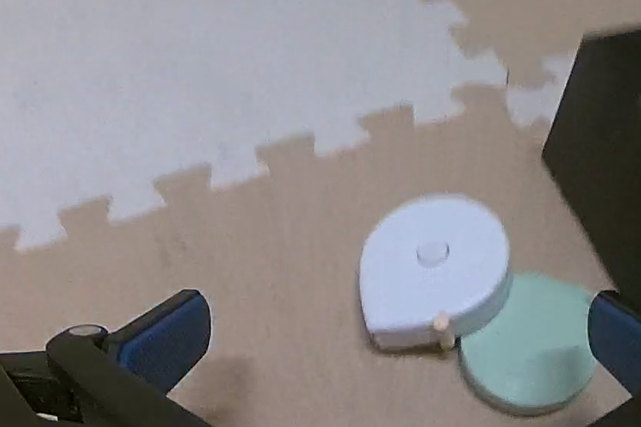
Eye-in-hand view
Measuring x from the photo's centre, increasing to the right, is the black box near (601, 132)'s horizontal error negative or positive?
Positive
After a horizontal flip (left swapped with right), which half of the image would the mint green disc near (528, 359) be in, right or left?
Left
